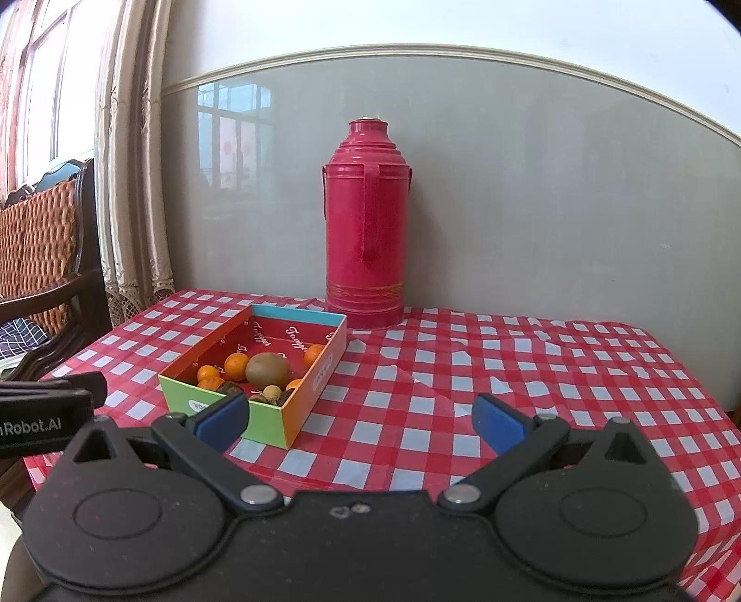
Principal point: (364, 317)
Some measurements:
Give the 3D coordinates of the kiwi relative to the camera origin, in millimetres, with the axis convention x forward, y left, z up.
411, 116, -67

Along the camera axes (x forward, y left, z up), how far is the flask from the camera in each direction? Give signed values in millimetres.
519, -7, 141

